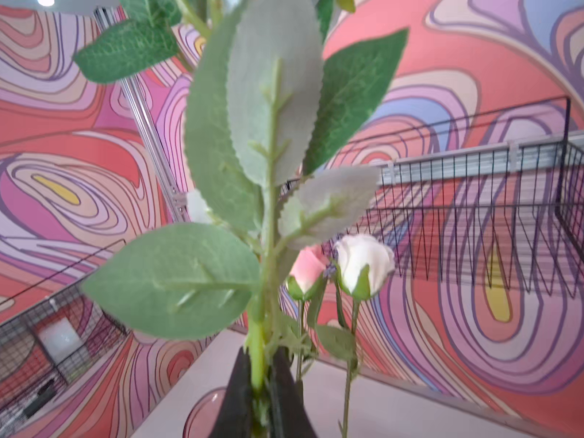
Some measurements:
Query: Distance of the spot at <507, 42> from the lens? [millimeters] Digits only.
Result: 346
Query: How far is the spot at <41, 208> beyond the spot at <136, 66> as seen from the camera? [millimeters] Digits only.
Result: 385
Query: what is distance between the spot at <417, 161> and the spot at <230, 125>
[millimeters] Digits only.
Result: 387
